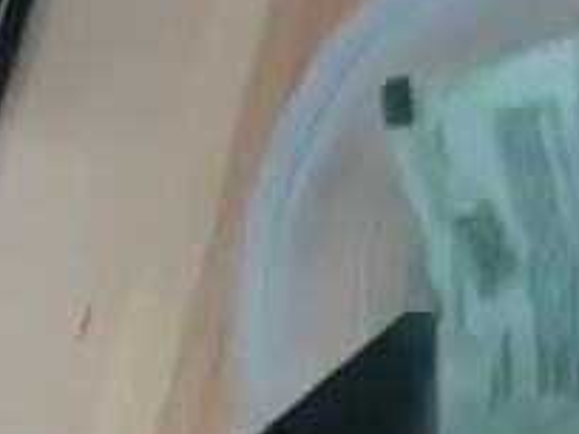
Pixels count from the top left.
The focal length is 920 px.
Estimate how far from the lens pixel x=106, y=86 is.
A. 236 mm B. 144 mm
A
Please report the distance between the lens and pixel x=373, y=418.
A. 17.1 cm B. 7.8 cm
B
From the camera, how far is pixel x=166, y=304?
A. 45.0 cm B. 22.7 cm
B
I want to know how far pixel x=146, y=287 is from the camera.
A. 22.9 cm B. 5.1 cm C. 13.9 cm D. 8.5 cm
A
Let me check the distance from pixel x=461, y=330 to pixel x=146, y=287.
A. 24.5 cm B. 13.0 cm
B
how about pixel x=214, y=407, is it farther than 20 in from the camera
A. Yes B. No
B
